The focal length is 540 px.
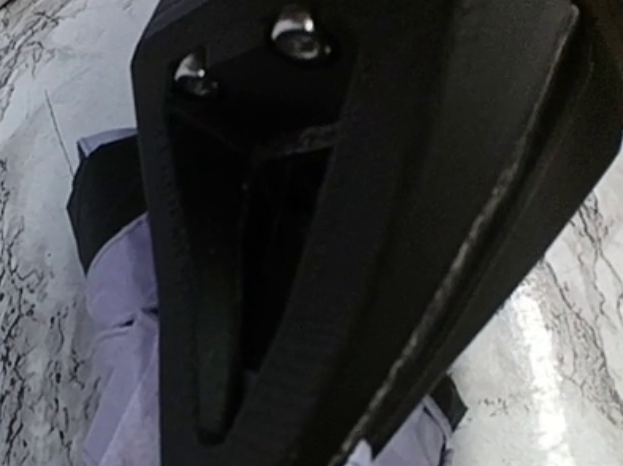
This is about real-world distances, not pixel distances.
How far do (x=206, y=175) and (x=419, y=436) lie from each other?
0.05m

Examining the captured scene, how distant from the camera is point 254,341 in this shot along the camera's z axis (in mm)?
70

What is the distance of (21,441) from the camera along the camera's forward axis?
0.14 m

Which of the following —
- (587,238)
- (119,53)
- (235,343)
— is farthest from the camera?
(119,53)

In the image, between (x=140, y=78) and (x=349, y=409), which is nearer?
(x=349, y=409)

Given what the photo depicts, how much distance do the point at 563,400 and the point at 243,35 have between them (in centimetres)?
12.7

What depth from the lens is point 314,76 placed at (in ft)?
0.21

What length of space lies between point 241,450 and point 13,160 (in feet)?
0.69

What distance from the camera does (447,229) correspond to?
0.05 metres

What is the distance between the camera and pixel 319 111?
0.07 m

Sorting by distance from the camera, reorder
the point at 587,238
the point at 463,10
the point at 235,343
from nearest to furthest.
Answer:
the point at 463,10, the point at 235,343, the point at 587,238

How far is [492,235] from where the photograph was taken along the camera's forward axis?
53mm

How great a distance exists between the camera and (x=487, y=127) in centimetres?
4.8

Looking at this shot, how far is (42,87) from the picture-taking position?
24.6cm

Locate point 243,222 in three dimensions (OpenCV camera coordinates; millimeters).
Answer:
(-10, -2, 77)

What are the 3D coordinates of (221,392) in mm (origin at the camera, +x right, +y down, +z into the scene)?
(-11, 20, 63)

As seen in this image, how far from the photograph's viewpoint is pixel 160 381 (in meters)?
0.07

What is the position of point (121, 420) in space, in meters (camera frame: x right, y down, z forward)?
(-0.030, 0.030, 0.078)

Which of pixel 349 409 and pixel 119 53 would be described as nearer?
pixel 349 409

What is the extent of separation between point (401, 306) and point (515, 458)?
0.338ft

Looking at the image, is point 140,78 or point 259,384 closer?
point 259,384

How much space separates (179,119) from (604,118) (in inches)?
2.37

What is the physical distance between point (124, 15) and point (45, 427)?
9.29 inches
